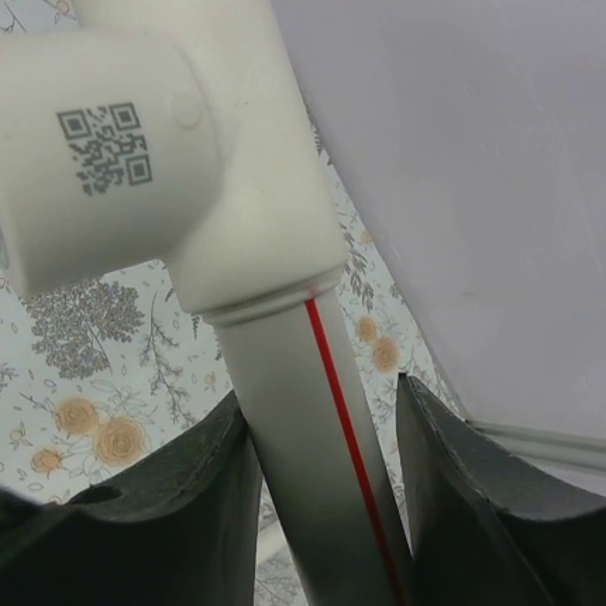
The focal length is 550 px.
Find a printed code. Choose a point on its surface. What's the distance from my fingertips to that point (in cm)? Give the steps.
Where the fingertips would meet: pixel (332, 390), depth ≈ 14.9 cm
Printed code: pixel (106, 138), depth ≈ 7.6 cm
Forward = object depth - fingertip depth = 7.6 - 14.9 = -7.3 cm
Right of the fingertips ≈ -3.0 cm
Down from the fingertips ≈ -4.3 cm
Total distance = √(forward² + right² + down²) = √((-7.3)² + (-3.0)² + (-4.3)²) = 9.0 cm
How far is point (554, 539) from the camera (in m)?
0.046
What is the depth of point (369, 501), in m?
0.112
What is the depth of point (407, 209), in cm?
58.6
